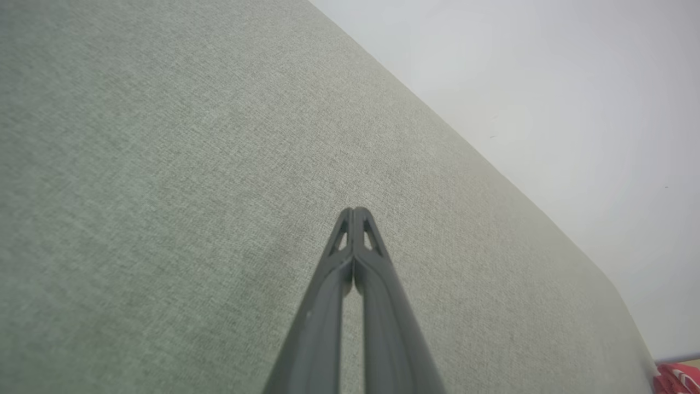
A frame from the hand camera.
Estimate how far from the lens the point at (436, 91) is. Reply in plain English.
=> The point at (436, 91) sits about 579 mm away.
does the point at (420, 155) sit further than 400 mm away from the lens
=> No.
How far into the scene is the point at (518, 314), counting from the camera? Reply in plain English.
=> 238 mm or so.
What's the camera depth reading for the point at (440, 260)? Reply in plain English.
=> Roughly 210 mm from the viewpoint.
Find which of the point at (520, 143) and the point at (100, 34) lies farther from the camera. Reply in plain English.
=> The point at (520, 143), by depth.
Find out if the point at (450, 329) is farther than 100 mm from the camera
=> Yes.
